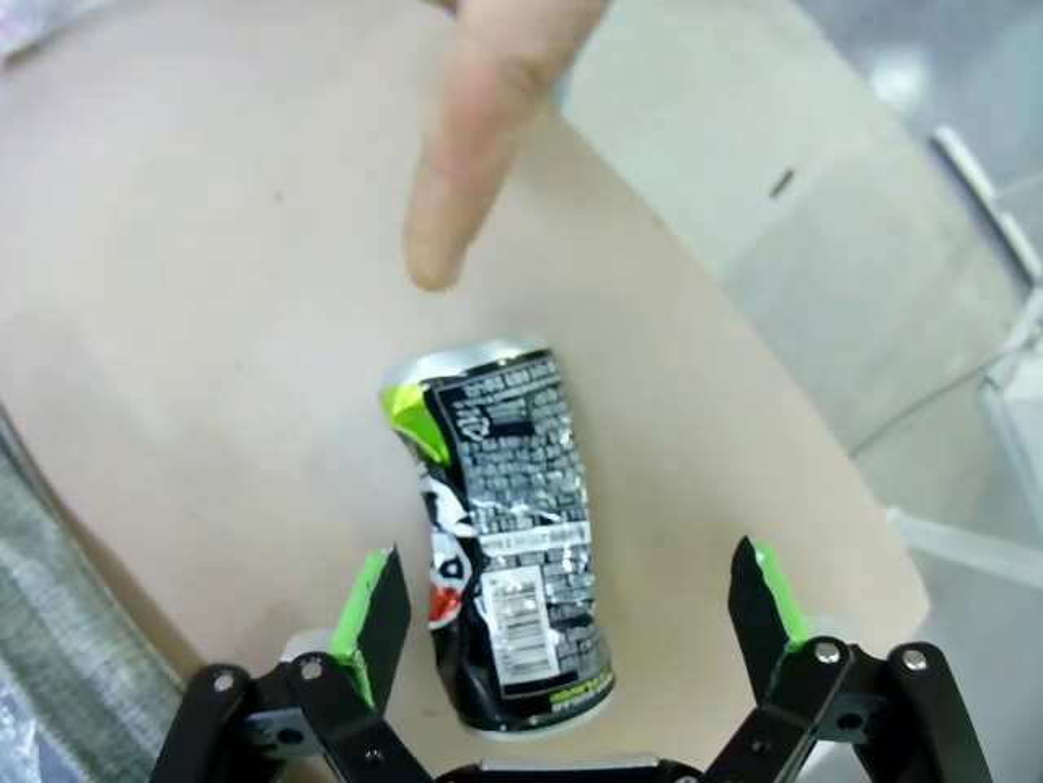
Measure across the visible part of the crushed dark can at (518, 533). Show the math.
True size ≈ 4.7 cm
Edge pixels: (431, 552), (589, 519)
Size in pixels = sqrt((589 - 431)^2 + (552 - 519)^2) = 161 px
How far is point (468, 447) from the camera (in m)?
0.157
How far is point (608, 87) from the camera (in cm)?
107.0
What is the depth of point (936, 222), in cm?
111.7
